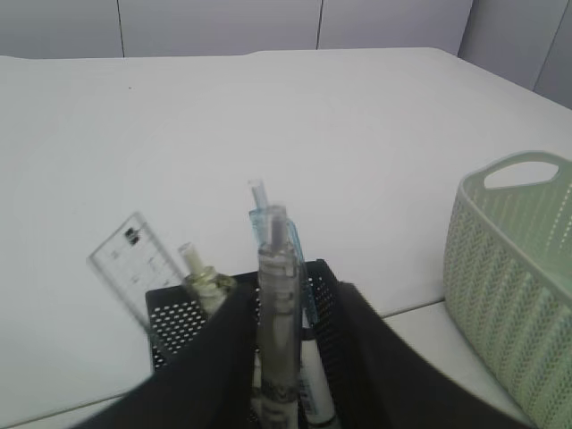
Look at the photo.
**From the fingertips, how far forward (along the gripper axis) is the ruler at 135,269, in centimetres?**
1.7cm.

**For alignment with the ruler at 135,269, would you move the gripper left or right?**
Left.

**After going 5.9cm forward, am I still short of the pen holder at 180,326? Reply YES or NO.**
NO.

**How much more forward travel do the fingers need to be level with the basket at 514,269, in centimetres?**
9.9cm.

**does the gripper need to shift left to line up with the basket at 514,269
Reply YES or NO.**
NO.

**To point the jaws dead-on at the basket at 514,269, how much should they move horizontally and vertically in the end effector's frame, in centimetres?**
Right by 11.4cm, down by 4.2cm.

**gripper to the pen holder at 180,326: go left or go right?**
Left.

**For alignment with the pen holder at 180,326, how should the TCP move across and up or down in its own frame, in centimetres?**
Left by 3.9cm, down by 2.3cm.

